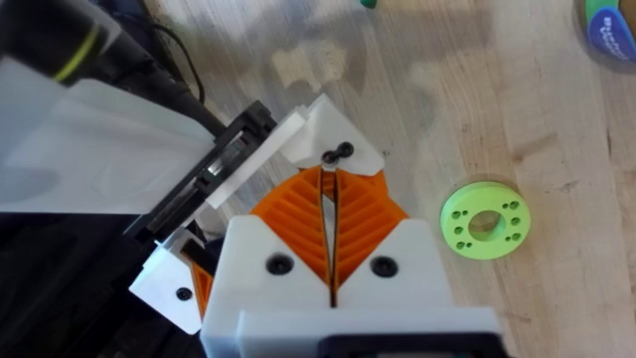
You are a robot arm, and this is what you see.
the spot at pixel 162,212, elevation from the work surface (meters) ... 0.20
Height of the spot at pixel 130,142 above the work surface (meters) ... 0.24
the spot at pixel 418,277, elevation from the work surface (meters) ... 0.29
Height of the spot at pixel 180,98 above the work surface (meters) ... 0.17
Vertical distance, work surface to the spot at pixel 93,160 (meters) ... 0.25
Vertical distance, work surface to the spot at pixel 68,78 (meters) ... 0.28
